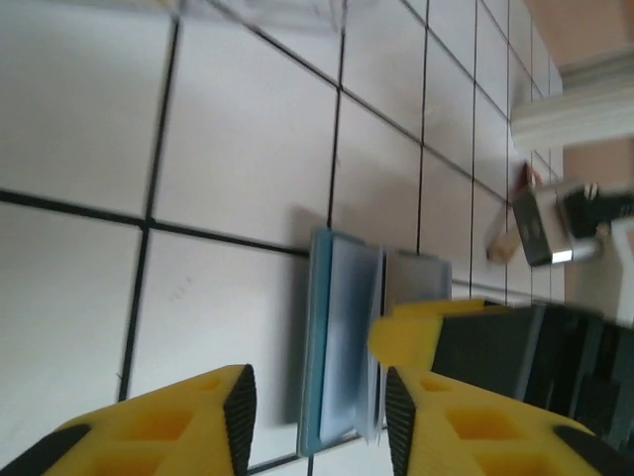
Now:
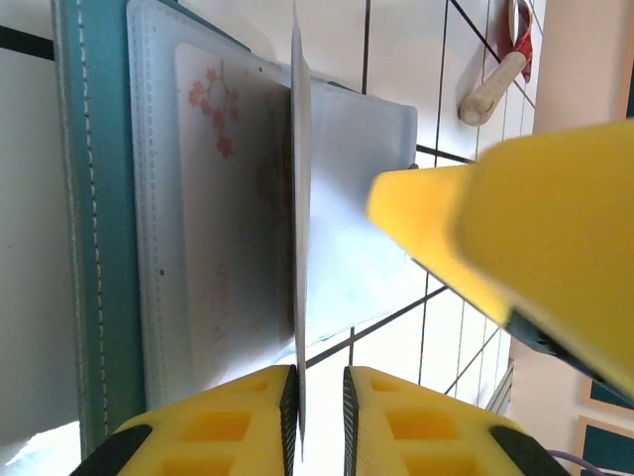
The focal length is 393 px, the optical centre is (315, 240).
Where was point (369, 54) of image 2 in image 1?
[422, 227]
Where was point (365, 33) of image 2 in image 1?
[420, 215]
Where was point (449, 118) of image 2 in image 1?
[480, 259]
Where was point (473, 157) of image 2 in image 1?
[503, 284]
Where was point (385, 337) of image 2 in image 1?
hidden
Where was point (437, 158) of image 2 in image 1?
[471, 287]
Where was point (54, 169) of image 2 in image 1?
[290, 297]
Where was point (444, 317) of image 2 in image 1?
hidden
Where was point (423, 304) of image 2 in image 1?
hidden
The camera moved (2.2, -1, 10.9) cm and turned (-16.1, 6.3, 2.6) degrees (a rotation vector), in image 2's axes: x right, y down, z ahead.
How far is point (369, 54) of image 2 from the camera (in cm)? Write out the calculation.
Match in image 1: (422, 227)
Lens distortion: small
Without the rotation = (422, 227) rotated by (16.1, -6.3, -2.6) degrees = (378, 110)
Parallax in y = 110 − 54 = 56 px
Pixels from centre = 110 − 240 = -130 px
Depth = (focal length × move down − pixels from centre × move ahead) / parallax = (393 × (-1) − (-130) × 10.9) / 56 = (-393 − (-1417)) / 56 = 1024 / 56 = 18.3 cm
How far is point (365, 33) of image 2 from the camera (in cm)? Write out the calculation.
Match in image 1: (420, 215)
Lens distortion: small
Without the rotation = (420, 215) rotated by (16.1, -6.3, -2.6) degrees = (376, 97)
Parallax in y = 97 − 33 = 64 px
Pixels from centre = 97 − 240 = -143 px
Depth = (focal length × move down − pixels from centre × move ahead) / parallax = (393 × (-1) − (-143) × 10.9) / 64 = (-393 − (-1558.7)) / 64 = 1165.7 / 64 = 18.2 cm
